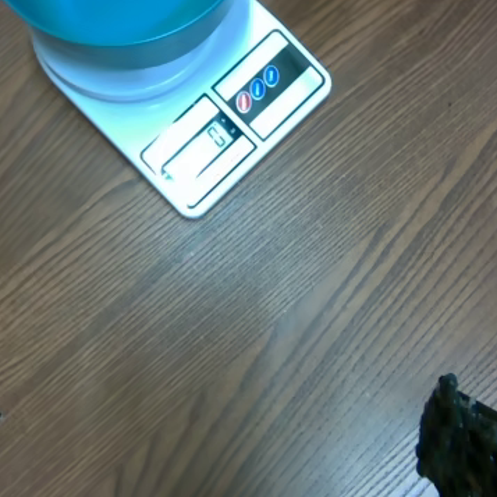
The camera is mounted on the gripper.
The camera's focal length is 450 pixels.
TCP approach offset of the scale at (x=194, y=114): 26.8 centimeters
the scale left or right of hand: left
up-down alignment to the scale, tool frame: up by 1.4 centimeters
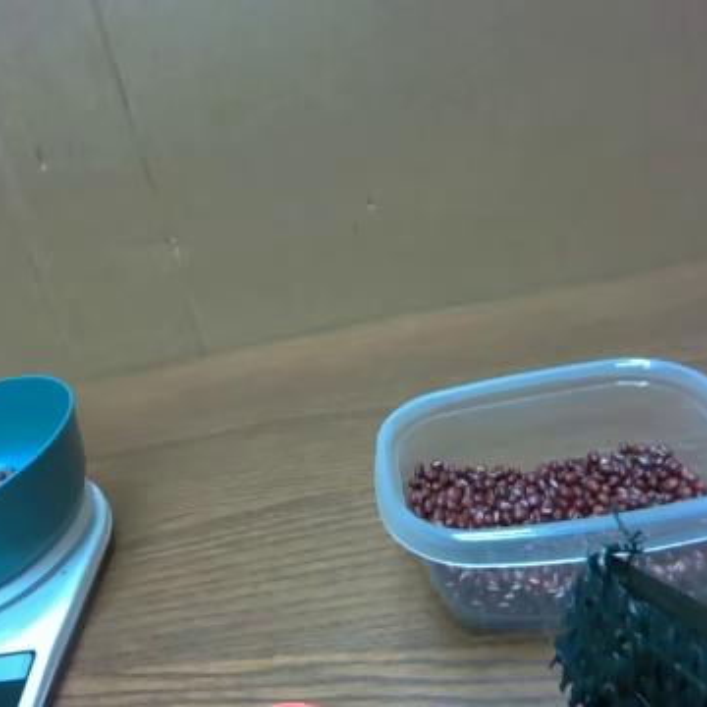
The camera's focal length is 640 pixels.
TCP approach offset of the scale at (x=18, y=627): 17.4 centimeters
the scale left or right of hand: left
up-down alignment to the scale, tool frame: down by 20.4 centimeters
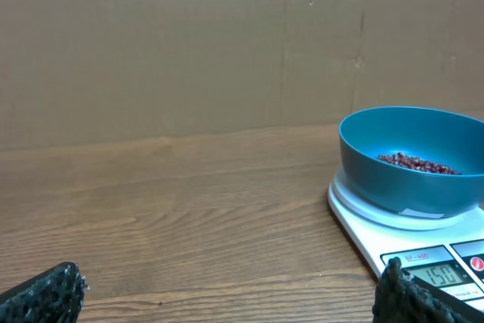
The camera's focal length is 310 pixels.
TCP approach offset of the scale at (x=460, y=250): 15.9 centimeters
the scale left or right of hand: right
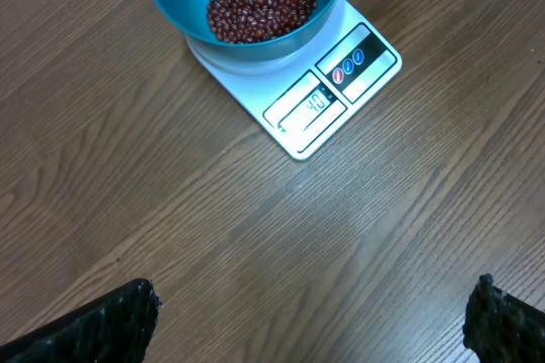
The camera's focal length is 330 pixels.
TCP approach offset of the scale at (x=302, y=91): 26.4 centimeters
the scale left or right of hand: left
